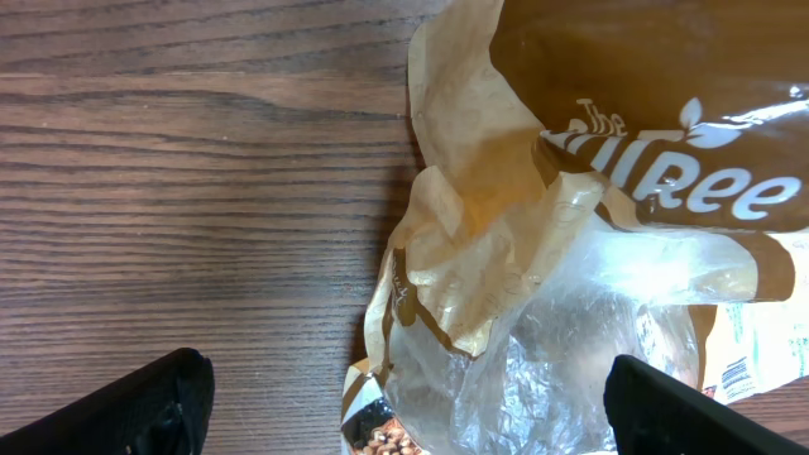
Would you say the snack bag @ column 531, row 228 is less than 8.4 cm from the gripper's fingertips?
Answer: yes
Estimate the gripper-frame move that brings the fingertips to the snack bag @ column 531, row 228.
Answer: right: 2.7 cm; up: 3.5 cm; forward: 0.6 cm
